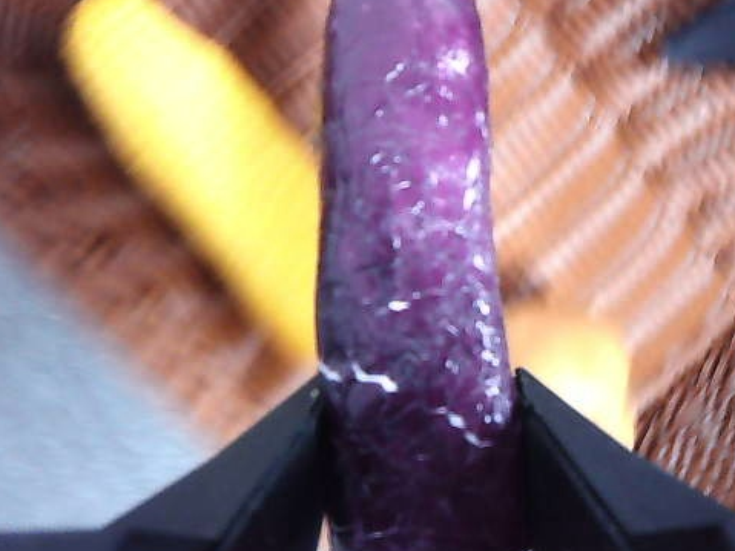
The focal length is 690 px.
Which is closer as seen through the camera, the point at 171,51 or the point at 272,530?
the point at 272,530

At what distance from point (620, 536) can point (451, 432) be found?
2.7 centimetres

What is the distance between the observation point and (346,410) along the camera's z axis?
0.340ft

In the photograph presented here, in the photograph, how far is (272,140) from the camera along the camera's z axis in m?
0.247

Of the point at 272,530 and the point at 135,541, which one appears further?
the point at 272,530

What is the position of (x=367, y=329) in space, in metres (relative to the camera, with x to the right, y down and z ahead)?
(0.000, 0.008, 0.102)

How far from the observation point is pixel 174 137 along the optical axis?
238mm

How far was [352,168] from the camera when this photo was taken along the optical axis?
0.107 meters

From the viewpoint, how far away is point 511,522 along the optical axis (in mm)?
101

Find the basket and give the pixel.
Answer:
[611,223]

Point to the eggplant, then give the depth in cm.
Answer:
[411,269], 10.2 cm

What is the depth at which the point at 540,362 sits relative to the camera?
9.29 inches

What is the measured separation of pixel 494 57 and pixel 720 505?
0.723ft

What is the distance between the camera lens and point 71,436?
0.285 metres

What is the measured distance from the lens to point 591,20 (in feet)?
0.826

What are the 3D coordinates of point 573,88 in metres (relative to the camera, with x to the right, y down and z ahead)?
(0.082, -0.075, 0.272)

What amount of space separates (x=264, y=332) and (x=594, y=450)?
0.179 metres

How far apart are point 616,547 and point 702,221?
23.6 cm
